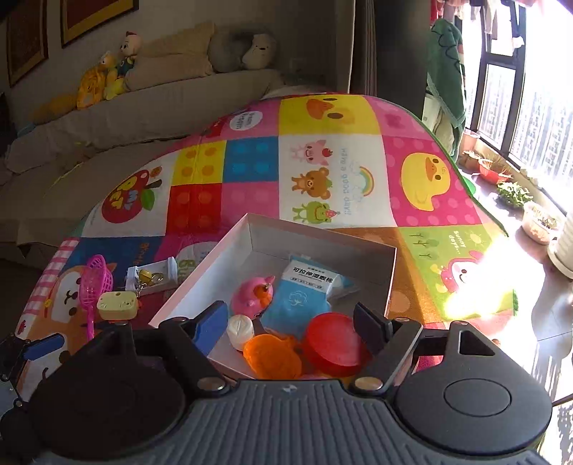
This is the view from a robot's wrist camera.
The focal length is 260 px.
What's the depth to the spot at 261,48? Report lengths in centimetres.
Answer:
Close to 95.7 centimetres.
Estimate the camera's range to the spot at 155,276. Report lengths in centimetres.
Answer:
Maybe 33.4 centimetres.
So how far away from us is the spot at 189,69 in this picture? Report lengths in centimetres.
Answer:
Maybe 96.5 centimetres.
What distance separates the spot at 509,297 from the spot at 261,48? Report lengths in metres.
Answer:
Just about 1.241 metres.
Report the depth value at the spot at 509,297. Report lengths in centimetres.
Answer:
Maybe 30.7 centimetres.
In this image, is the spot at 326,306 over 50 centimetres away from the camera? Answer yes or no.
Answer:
no
